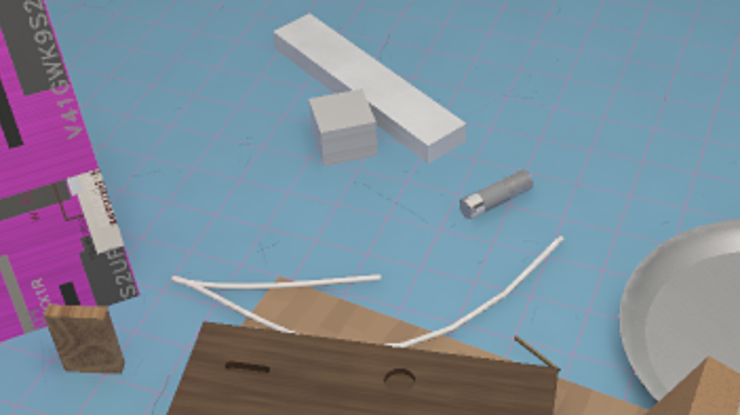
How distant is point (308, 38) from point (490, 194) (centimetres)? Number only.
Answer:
21
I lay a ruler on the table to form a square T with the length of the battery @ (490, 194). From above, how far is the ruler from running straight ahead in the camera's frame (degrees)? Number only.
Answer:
33
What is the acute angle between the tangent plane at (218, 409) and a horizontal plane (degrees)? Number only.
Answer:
0
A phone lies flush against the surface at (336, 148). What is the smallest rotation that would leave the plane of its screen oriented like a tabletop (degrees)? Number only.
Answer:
90
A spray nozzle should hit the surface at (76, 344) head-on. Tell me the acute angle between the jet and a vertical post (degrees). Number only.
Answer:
90
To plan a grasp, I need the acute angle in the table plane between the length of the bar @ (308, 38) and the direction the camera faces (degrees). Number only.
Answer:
37
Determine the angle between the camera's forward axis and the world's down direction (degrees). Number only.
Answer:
47
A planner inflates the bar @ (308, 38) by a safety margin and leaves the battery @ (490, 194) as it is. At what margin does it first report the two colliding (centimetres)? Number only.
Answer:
5
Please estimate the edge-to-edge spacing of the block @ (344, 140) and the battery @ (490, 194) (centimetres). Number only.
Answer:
8
